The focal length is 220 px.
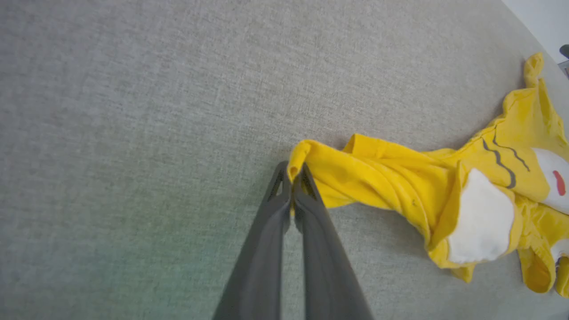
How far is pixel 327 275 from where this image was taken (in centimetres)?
5.7

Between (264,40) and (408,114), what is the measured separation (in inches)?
4.44

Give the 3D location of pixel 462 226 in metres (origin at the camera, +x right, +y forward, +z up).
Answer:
(0.103, 0.121, -0.043)

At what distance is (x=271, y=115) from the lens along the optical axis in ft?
0.388

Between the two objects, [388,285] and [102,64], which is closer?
[102,64]

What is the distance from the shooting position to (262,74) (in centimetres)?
11.8

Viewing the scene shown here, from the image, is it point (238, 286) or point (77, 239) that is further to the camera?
point (77, 239)

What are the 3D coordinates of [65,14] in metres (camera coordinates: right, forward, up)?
(-0.095, 0.088, 0.059)

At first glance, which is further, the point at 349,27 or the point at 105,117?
the point at 349,27

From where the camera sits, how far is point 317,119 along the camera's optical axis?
12.8 cm

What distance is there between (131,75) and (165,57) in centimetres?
1.7

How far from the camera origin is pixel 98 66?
9.1 cm

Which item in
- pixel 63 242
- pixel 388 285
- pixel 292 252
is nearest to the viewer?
pixel 63 242

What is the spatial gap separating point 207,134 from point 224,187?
28 mm

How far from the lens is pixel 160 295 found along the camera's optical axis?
0.312ft

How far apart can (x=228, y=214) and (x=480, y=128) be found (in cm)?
22.7

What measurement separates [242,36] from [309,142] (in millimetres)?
68

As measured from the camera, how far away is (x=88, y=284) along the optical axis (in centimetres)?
8.6

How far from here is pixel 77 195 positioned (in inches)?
3.40

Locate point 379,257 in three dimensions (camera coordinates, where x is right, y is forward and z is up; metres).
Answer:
(0.061, 0.138, -0.068)

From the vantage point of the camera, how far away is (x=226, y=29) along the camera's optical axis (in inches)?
4.47

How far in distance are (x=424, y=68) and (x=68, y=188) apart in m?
0.229

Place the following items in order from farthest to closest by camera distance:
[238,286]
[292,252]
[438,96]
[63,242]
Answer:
[438,96] > [292,252] > [63,242] > [238,286]
